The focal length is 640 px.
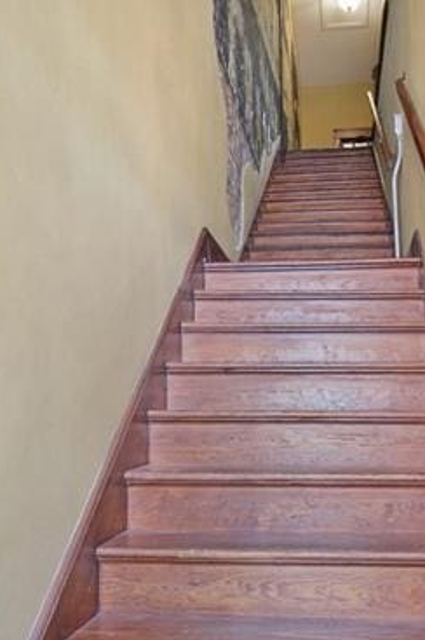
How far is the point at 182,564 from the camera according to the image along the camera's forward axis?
1.58 m

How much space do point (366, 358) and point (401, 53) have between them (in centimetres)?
209

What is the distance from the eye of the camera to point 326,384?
2.20 metres

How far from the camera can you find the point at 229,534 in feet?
5.60

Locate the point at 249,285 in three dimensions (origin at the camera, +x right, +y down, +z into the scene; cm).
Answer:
(18, -15, 292)

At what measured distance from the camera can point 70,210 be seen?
1616 mm

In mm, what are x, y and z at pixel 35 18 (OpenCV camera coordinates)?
(-371, -642, 1520)

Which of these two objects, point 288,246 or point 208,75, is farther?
point 288,246

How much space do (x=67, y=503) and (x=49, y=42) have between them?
3.45ft

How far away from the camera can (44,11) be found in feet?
5.14

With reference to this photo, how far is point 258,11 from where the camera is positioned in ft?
17.3

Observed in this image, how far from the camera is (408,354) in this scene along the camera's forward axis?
91.9 inches

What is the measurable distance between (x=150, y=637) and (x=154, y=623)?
0.25ft

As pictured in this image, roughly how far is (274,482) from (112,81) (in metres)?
1.25

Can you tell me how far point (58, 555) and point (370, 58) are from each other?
29.0 feet

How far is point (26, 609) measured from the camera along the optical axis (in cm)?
128

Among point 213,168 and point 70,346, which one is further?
point 213,168

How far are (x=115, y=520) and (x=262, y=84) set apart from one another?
443cm

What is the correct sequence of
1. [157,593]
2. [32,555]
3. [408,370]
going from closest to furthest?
1. [32,555]
2. [157,593]
3. [408,370]

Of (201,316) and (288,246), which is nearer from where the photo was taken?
(201,316)

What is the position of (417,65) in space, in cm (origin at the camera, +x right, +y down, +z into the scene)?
(92, -112, 290)

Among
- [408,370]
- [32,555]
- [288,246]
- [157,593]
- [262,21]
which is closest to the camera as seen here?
[32,555]

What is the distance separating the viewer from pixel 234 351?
249 cm
